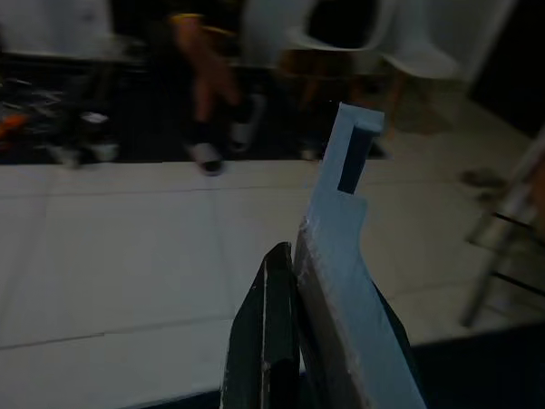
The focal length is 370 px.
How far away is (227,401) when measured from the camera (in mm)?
68

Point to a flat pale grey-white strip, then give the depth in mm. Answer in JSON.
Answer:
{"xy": [346, 258], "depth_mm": 76}

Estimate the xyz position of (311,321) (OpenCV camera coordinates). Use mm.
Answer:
(8, 24, 76)

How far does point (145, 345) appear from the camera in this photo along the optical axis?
2.944 ft

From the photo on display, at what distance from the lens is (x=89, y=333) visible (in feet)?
2.97

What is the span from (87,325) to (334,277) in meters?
1.00

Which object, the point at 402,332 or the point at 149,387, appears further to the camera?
the point at 149,387

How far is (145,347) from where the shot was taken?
2.934 ft

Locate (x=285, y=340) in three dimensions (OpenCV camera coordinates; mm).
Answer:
(2, 26, 71)

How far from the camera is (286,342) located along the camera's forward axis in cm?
7.0

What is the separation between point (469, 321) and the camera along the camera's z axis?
1075 mm

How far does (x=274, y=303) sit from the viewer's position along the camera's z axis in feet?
0.25

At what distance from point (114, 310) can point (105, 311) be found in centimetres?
2.1

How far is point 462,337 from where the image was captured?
1.02 meters

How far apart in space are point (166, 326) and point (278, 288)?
94.1cm

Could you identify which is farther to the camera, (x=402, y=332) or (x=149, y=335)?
(x=149, y=335)

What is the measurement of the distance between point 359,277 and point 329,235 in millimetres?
11
